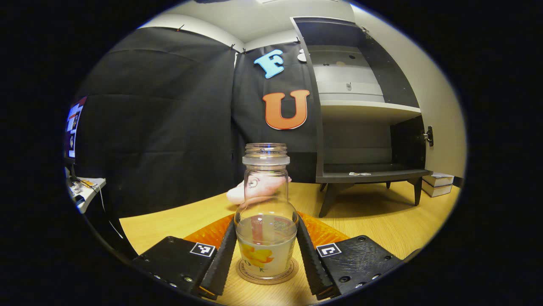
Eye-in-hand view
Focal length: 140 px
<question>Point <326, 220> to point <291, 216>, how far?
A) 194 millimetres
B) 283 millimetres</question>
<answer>B</answer>
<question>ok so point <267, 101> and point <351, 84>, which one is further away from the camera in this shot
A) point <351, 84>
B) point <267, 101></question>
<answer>B</answer>
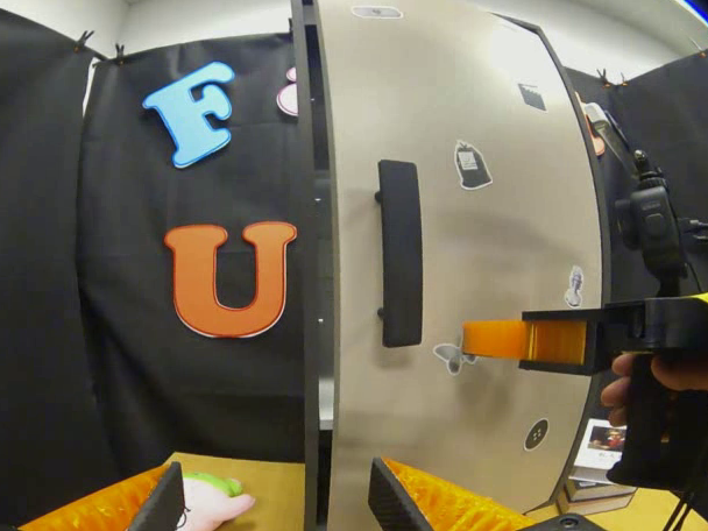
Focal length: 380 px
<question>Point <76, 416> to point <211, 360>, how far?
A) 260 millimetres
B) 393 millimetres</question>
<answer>B</answer>
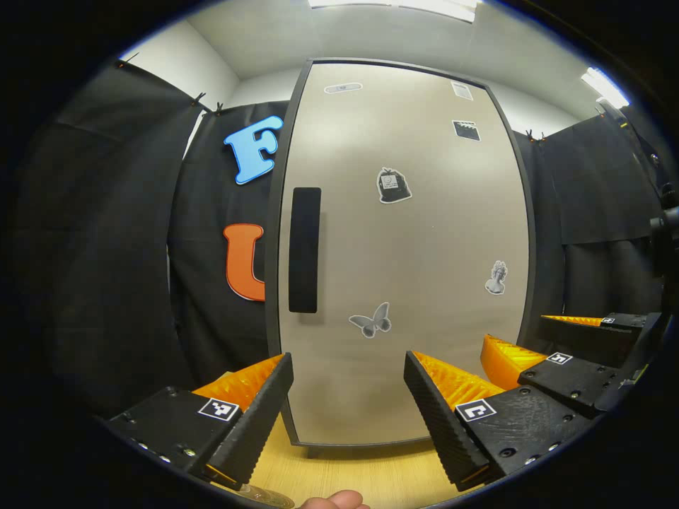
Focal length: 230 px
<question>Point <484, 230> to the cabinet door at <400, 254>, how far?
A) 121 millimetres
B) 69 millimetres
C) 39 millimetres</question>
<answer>A</answer>
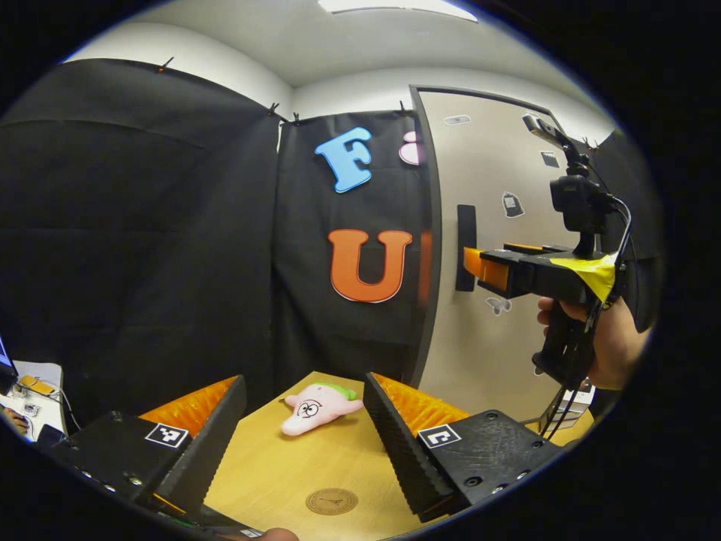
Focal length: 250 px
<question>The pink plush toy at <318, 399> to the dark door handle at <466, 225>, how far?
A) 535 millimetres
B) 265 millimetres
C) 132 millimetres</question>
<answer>A</answer>
